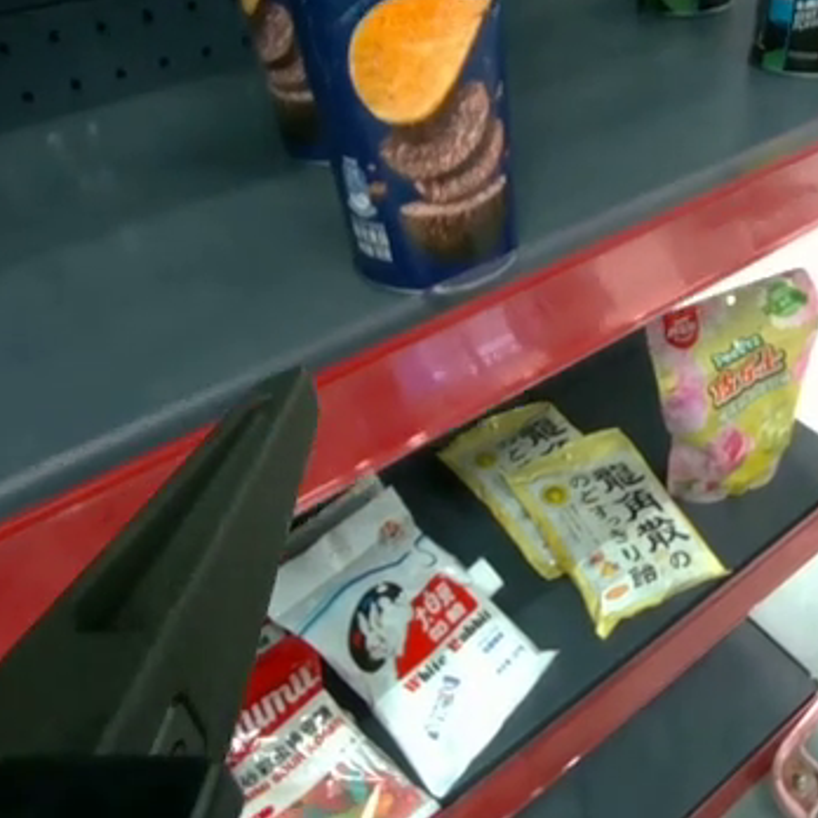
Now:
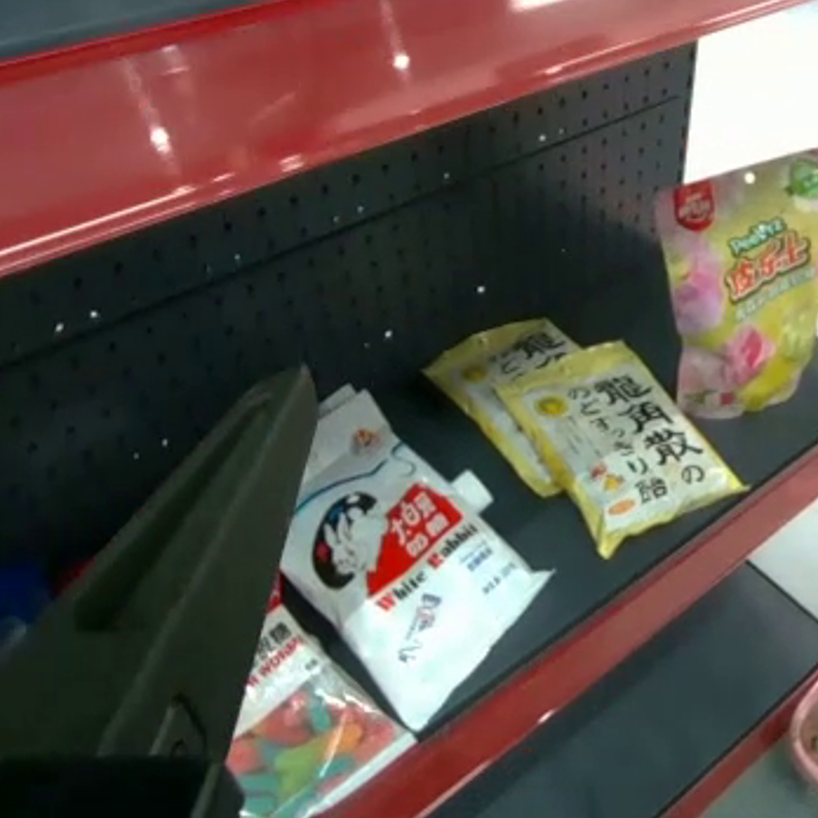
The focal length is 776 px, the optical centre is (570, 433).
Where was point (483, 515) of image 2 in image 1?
[494, 599]
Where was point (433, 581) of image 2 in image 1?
[453, 664]
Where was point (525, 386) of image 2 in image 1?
[531, 474]
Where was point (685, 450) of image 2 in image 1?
[673, 536]
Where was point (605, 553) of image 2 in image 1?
[602, 634]
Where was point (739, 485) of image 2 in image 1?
[721, 569]
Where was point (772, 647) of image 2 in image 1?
[757, 694]
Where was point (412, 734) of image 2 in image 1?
[436, 801]
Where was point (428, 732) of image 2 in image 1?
[450, 798]
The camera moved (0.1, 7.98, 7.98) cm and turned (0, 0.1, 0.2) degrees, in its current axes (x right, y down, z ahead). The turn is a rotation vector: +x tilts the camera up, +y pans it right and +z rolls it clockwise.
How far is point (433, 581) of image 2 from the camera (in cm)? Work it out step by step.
Same point in image 1: (453, 664)
Lens distortion: small
With the camera's turn undone = (453, 664) rotated by (0, -0.1, -0.2) degrees = (452, 664)
Shift in y = 664 − 581 = 83 px
Pixels from centre = 664 − 433 = 231 px
Depth = (focal length × move down − pixels from centre × move ahead) ÷ shift = (776 × 7.98 − 231 × 7.98) ÷ 83 = (6192.48 − 1843.38) ÷ 83 = 4349.1 ÷ 83 = 52.4 cm
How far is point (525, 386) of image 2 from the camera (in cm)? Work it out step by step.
Same point in image 1: (531, 474)
Lens distortion: small
With the camera's turn undone = (531, 474) rotated by (0, -0.1, -0.2) degrees = (530, 474)
Shift in y = 474 − 386 = 88 px
Pixels from centre = 474 − 433 = 41 px
Depth = (focal length × move down − pixels from centre × move ahead) ÷ shift = (776 × 7.98 − 41 × 7.98) ÷ 88 = (6192.48 − 327.18) ÷ 88 = 5865.3 ÷ 88 = 66.7 cm
